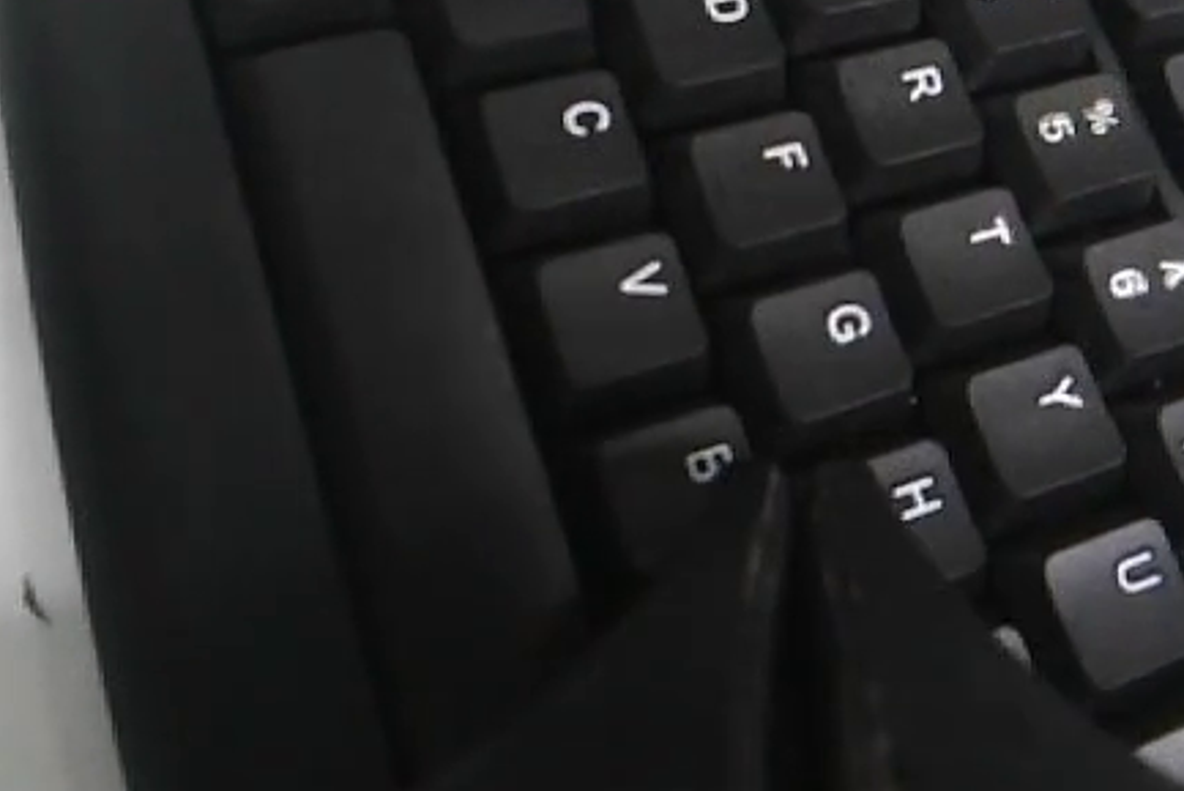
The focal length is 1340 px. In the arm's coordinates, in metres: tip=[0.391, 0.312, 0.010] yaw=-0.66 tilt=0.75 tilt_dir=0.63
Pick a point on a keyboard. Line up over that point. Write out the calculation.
Keyboard: pixel (581, 83)
Going straight down, the gripper lands at: (776, 636)
Gap right in the picture ≈ -0.022 m
Gap up in the picture ≈ 0.055 m
Picture right, in the arm's axes = (cos(yaw), sin(yaw)) = (cos(-0.66), sin(-0.66)) = (0.790, -0.613)
Picture up, in the arm's axes = (-sin(yaw), cos(yaw)) = (0.613, 0.790)
Move = gap right * picture right + gap up * picture up = -0.022 * (0.790, -0.613) + 0.055 * (0.613, 0.790) = (0.016, 0.057) m
Goal = tip + move = (0.391, 0.312) + (0.016, 0.057) = (0.407, 0.369) m
Distance to move = sqrt(0.016^2 + 0.057^2) = 0.059 m
Lined up before moving (within 0.02 m)? 0.059 >= 0.02, so no
